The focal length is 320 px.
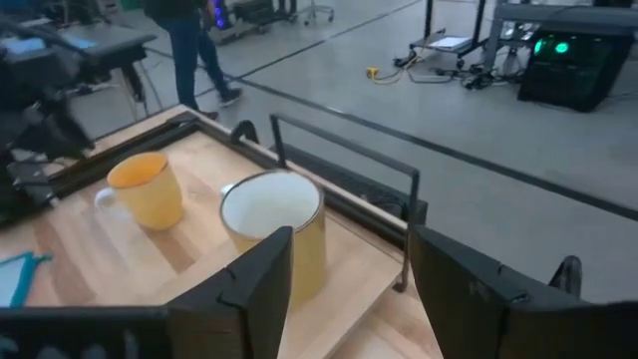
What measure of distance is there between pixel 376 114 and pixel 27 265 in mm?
2232

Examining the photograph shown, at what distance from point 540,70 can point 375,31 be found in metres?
2.276

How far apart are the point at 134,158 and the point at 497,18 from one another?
8.815 feet

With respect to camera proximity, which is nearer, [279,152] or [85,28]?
[279,152]

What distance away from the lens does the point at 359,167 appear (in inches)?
75.27

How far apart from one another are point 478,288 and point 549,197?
1.861 metres

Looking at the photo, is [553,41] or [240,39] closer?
[553,41]

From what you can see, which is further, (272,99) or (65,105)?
(272,99)

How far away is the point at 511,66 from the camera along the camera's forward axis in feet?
8.532

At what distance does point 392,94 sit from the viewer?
2661 millimetres

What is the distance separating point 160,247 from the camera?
48.3cm

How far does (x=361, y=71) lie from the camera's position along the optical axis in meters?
3.108

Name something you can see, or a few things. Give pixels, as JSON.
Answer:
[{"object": "person", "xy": [189, 40]}]

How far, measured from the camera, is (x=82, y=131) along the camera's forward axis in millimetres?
418

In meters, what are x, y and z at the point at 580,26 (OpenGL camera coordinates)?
(1.569, 0.935, -1.929)

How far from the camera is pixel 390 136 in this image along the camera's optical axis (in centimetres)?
217.9

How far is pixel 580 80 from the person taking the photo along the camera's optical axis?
2.020 meters

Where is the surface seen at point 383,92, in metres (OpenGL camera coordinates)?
(0.528, 0.747, -2.696)
